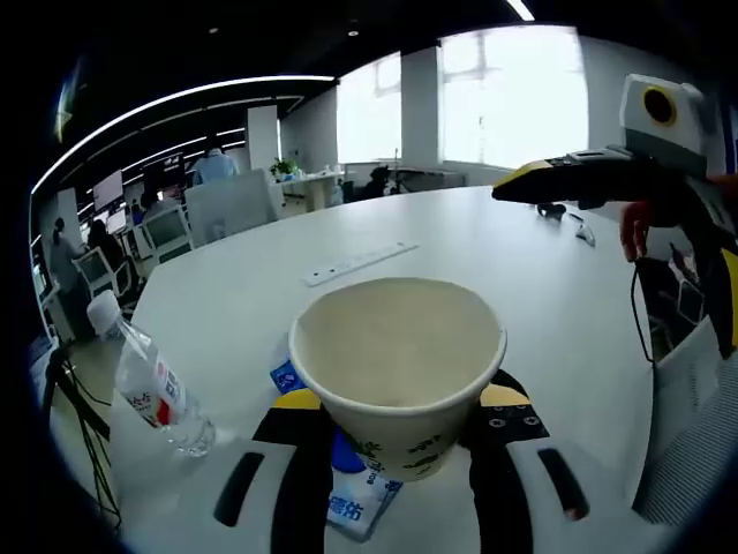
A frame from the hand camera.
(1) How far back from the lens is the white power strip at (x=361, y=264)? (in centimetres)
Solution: 50.6
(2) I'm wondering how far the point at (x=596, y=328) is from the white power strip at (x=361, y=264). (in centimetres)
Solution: 46.9
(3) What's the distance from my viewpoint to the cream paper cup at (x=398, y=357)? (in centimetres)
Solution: 11.3
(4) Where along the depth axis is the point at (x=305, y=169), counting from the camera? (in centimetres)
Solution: 507.4
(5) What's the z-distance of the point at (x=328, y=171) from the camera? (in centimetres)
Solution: 331.3
